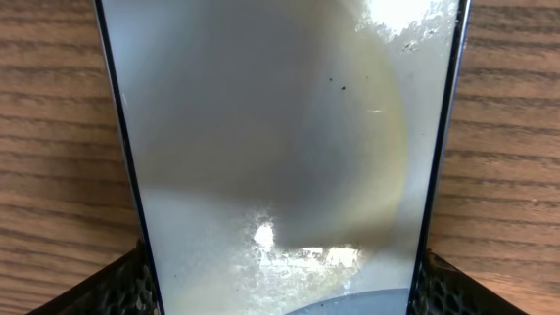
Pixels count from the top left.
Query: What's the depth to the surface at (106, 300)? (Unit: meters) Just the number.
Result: 0.072
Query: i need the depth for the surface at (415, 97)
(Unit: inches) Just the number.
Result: 2.7
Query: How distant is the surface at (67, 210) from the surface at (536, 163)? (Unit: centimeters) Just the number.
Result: 13.3
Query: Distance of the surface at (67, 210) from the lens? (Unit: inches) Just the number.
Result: 3.7
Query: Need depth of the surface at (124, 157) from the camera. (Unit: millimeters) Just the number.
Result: 87
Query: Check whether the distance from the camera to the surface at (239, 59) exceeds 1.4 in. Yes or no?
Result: yes
